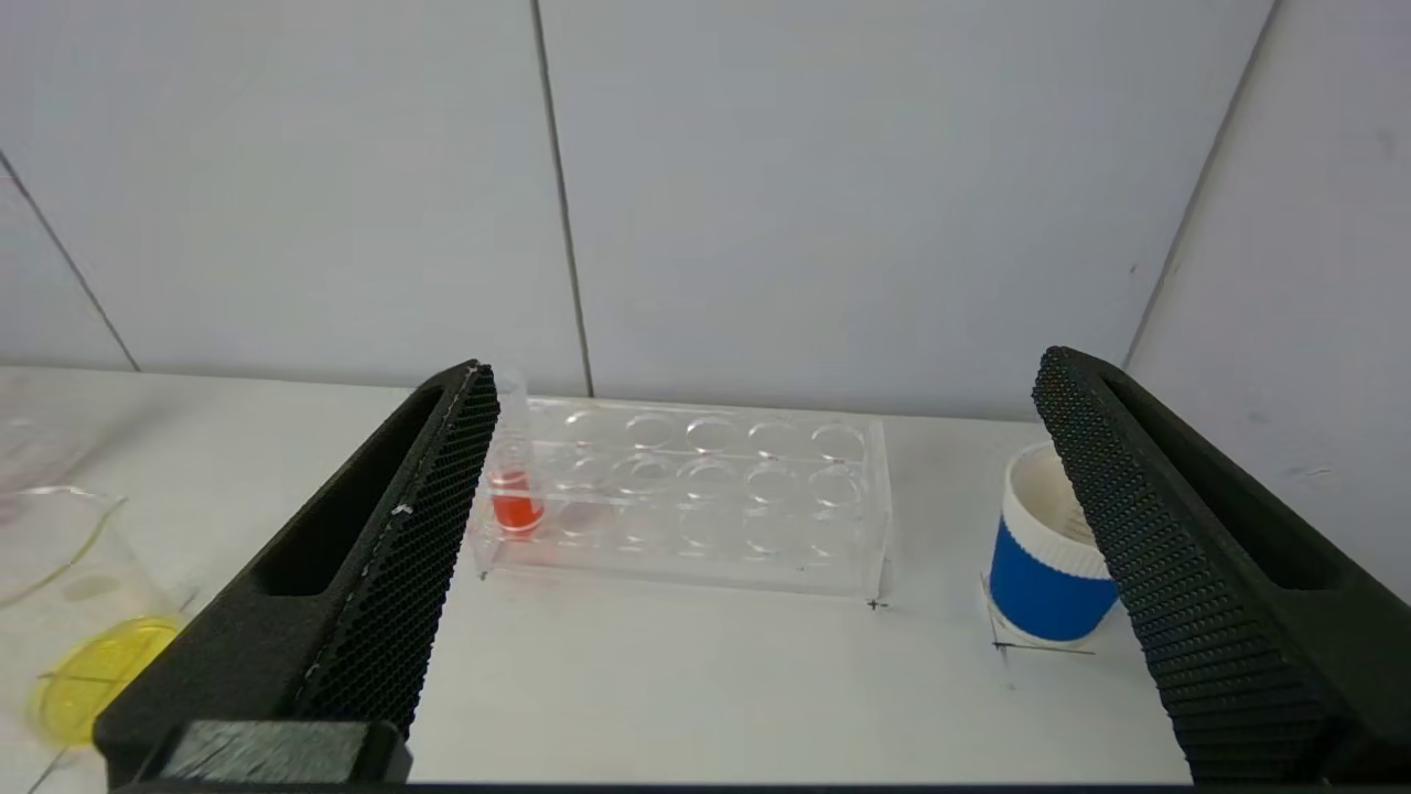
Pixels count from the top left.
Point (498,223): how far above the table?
Approx. 137 mm.
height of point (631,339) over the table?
Approx. 48 mm.
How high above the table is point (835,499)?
Approx. 16 mm.
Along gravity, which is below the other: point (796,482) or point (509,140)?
Point (796,482).
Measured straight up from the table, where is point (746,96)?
Approx. 222 mm.
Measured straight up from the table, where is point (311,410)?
Approx. 0 mm.
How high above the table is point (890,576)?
Approx. 0 mm.
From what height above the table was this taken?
Approx. 337 mm.
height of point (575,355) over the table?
Approx. 31 mm.
